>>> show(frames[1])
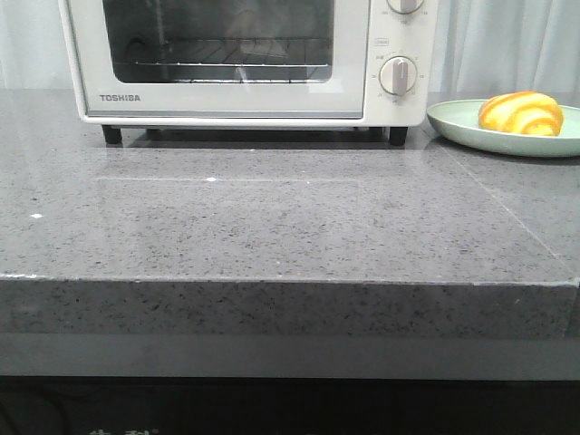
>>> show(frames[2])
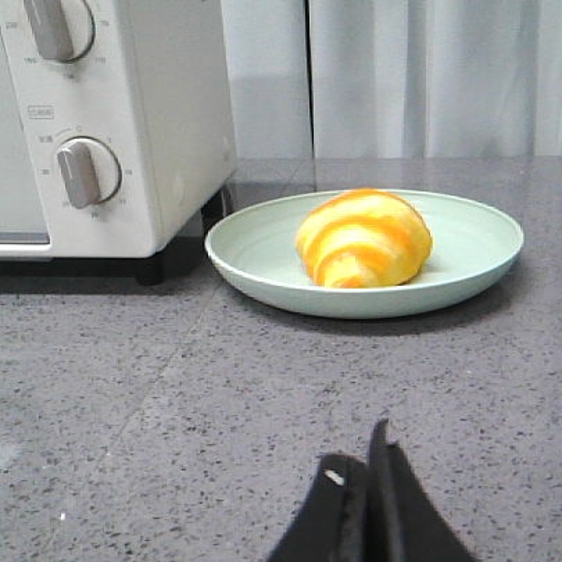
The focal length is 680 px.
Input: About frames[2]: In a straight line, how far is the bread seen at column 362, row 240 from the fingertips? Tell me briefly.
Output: Close to 277 mm.
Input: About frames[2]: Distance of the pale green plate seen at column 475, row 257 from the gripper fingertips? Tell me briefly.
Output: Something like 339 mm.
